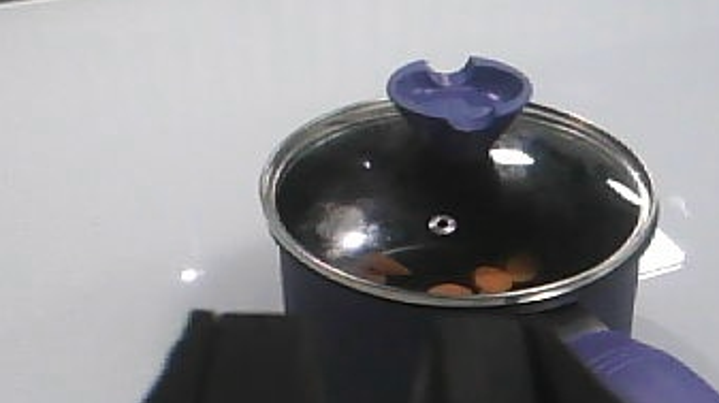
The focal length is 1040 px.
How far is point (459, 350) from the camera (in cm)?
10.3
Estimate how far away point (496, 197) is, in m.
0.438
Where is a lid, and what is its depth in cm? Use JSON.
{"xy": [485, 205], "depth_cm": 43.4}
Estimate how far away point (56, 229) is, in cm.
59.0
